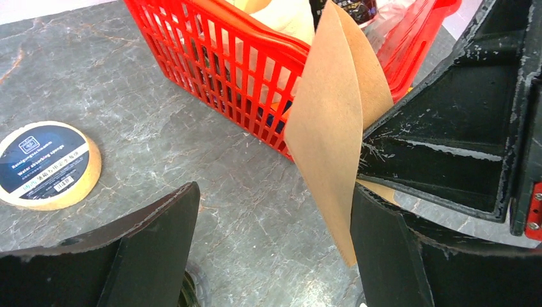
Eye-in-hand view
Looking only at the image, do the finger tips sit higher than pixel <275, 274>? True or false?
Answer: true
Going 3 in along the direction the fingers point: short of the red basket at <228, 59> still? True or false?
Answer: true
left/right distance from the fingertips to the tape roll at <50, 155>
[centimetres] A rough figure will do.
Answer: left: 27 cm
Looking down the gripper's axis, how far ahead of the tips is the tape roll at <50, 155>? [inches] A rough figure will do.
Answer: 5 in
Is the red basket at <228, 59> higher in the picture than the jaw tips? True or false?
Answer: true
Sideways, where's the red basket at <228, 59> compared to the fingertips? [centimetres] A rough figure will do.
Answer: left: 4 cm
